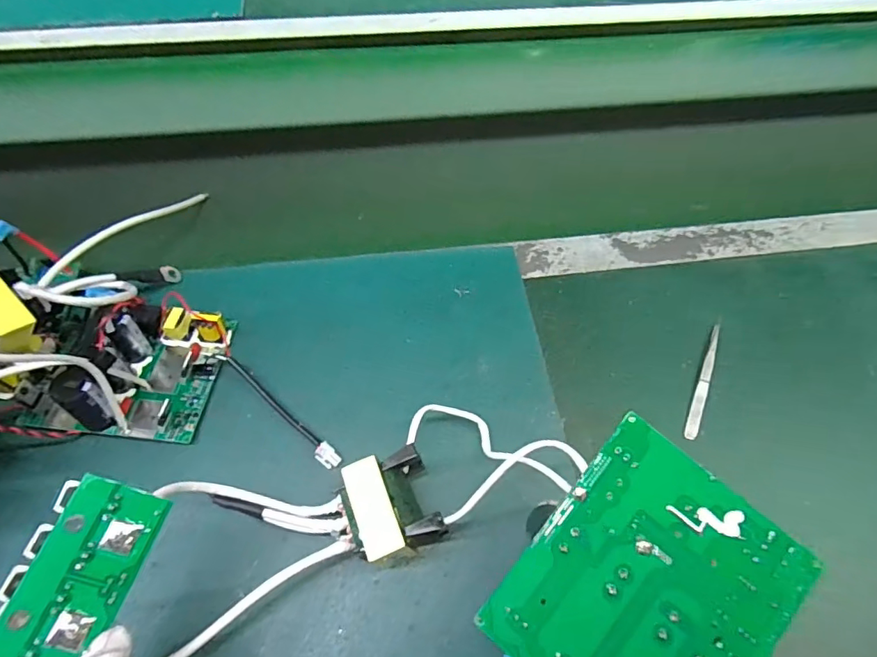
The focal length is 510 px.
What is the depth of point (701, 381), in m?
0.459
